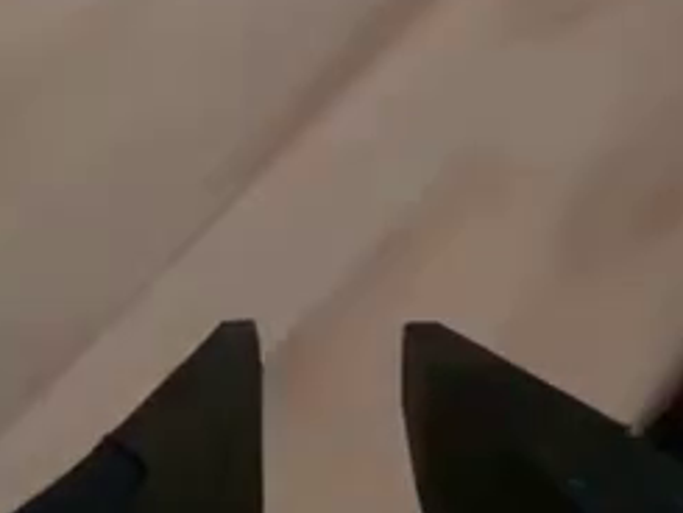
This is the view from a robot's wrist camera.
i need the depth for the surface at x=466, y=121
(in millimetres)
It's about 322 millimeters away.
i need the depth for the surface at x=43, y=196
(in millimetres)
It's about 253 millimeters away.
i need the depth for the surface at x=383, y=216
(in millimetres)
It's about 312 millimeters away.
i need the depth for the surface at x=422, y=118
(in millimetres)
It's about 312 millimeters away.
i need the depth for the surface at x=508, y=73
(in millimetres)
It's about 327 millimeters away.
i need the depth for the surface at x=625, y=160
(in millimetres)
It's about 362 millimeters away.
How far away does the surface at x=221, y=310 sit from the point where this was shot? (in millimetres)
Close to 289 millimeters.
